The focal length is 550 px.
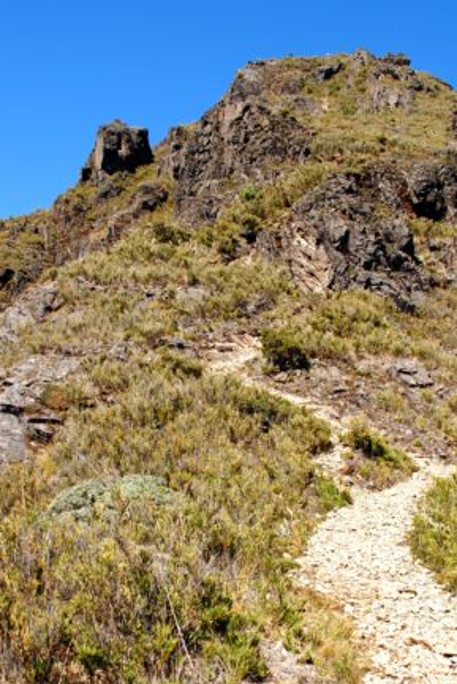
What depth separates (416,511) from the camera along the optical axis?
10.1 m

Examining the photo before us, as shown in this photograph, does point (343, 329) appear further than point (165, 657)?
Yes

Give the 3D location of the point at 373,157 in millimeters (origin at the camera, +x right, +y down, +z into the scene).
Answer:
(8833, -11162, 34475)

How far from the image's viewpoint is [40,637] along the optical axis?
4459 millimetres

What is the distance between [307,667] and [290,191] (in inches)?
1133

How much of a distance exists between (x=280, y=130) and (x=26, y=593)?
3908cm

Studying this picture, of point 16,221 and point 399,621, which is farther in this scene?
point 16,221

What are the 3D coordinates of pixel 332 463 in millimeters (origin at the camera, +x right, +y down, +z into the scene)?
(2500, 2930, 12981)

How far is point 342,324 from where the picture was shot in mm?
21447

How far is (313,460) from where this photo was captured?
13035 mm

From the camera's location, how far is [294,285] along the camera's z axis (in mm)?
25963

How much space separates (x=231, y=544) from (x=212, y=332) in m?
14.6

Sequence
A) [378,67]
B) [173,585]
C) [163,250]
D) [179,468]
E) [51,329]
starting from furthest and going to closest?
[378,67], [163,250], [51,329], [179,468], [173,585]

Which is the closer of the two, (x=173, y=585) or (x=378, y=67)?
(x=173, y=585)

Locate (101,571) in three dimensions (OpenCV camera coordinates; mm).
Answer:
(-1261, 2286, 5282)

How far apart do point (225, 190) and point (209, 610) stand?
34760 mm

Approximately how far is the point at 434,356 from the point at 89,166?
51.9 meters

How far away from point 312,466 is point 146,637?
7.93 m

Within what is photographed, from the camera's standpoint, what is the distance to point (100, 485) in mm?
9392

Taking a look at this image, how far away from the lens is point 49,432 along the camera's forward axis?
1371 cm

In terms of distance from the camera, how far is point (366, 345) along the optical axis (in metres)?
19.9

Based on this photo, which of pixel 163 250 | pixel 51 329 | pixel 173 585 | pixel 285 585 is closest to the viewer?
pixel 173 585

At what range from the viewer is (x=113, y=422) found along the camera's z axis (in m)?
13.3
